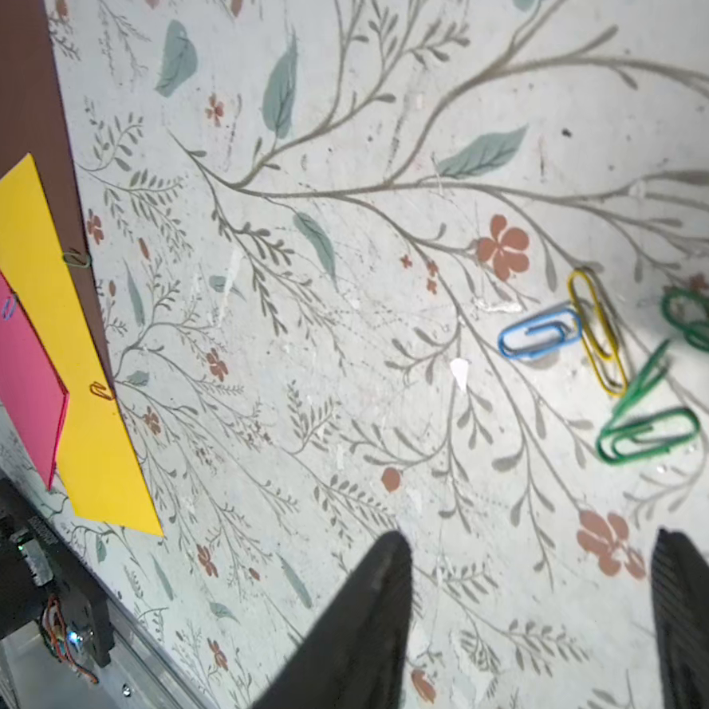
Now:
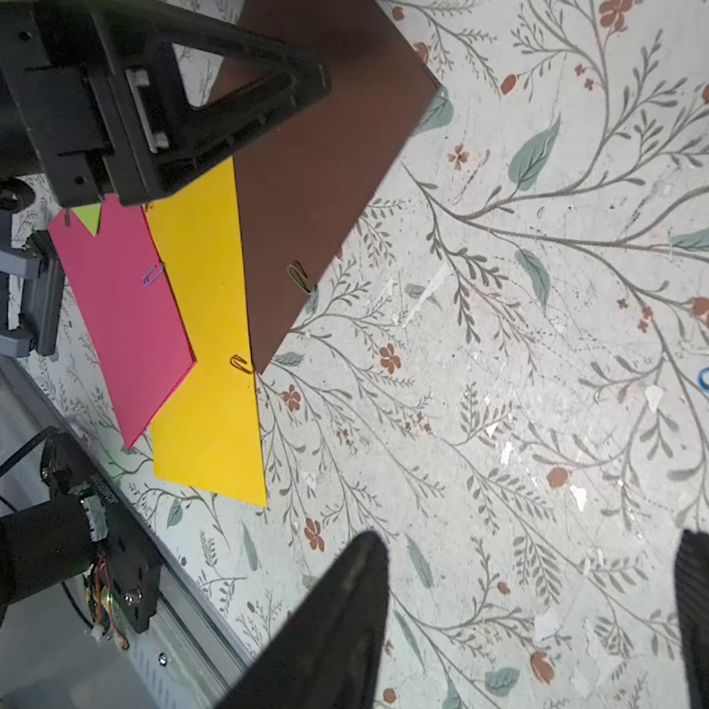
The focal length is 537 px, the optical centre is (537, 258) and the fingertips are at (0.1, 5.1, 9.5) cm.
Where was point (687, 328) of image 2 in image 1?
[476, 281]
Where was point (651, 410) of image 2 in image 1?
[461, 388]
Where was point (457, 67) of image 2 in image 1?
out of view
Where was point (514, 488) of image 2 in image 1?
[355, 495]
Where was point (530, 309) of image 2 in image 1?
[322, 284]
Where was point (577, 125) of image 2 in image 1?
[313, 38]
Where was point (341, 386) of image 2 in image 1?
[186, 401]
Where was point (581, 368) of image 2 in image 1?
[385, 348]
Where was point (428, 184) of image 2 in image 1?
[198, 152]
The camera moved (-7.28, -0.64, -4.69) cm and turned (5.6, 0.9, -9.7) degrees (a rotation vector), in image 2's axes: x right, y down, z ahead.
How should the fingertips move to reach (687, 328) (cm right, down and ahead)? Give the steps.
In image 1: (476, 281)
Lens distortion: small
Without the rotation = (476, 281) rotated by (-5.6, -0.9, 9.7) degrees = (459, 322)
Parallax in x = 459 - 687 = -228 px
Pixels from centre = 459 - 537 = -78 px
Depth = (focal length * move right - pixels from centre * move ahead) / parallax = (537 * (-7.28) - (-78) * (-4.69)) / (-228) = (-3909.36 - 365.82) / (-228) = -4275.18 / (-228) = 18.8 cm
Right of the camera ~ 5.3 cm
Down from the camera ~ 2.3 cm
Offset = (right, down, depth) - fingertips = (5.3, 2.3, 18.8) - (0.1, 5.1, 9.5) = (5.2, -2.8, 9.3) cm
Between the fingers? no
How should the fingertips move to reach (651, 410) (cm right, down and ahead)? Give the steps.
In image 1: (461, 388)
Lens distortion: small
Without the rotation = (461, 388) rotated by (-5.6, -0.9, 9.7) degrees = (424, 429)
Parallax in x = 424 - 651 = -227 px
Pixels from centre = 424 - 537 = -113 px
Depth = (focal length * move right - pixels from centre * move ahead) / parallax = (537 * (-7.28) - (-113) * (-4.69)) / (-227) = (-3909.36 - 529.97) / (-227) = -4439.33 / (-227) = 19.6 cm
Right of the camera ~ 4.2 cm
Down from the camera ~ 5.2 cm
Offset = (right, down, depth) - fingertips = (4.2, 5.2, 19.6) - (0.1, 5.1, 9.5) = (4.1, 0.1, 10.1) cm
Between the fingers? no
